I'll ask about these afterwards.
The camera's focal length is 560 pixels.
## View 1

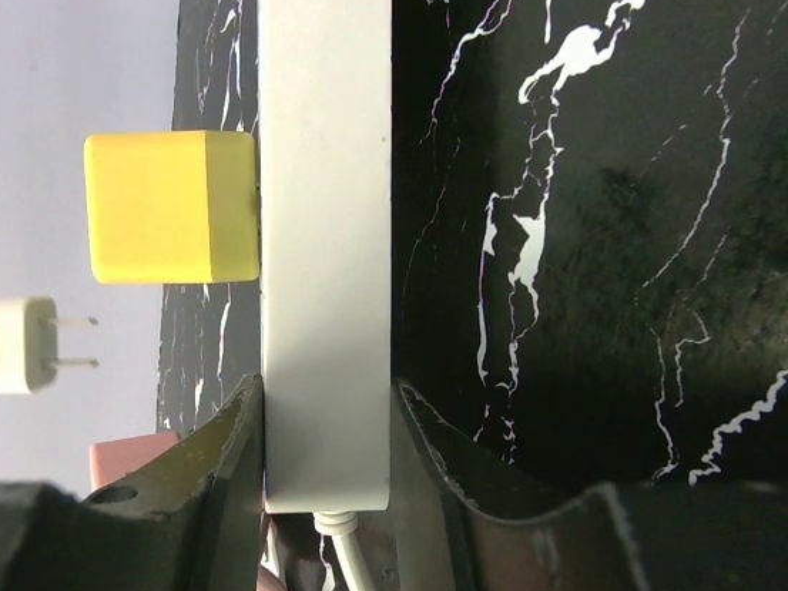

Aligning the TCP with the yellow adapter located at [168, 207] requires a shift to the left.
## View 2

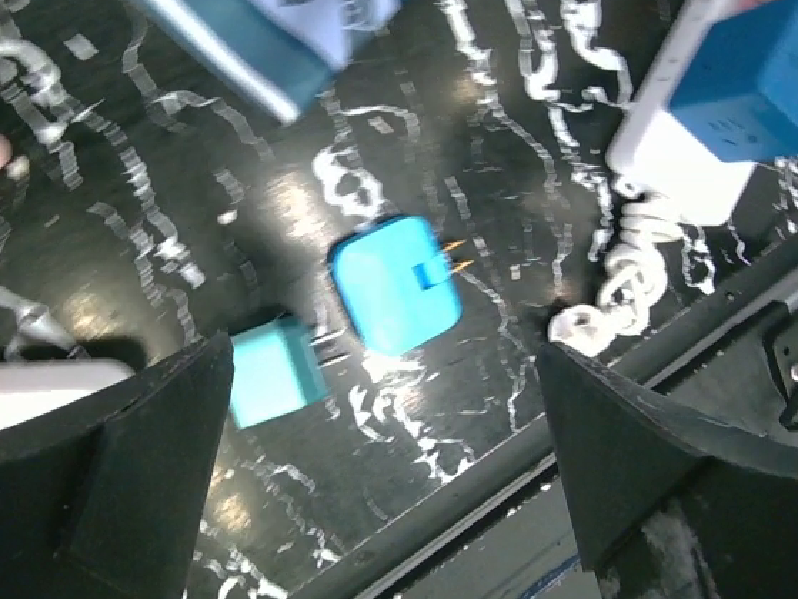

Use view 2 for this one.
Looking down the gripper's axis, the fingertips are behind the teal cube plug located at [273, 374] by 5.4 cm.
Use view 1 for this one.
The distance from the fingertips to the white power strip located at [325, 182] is 5.4 cm.
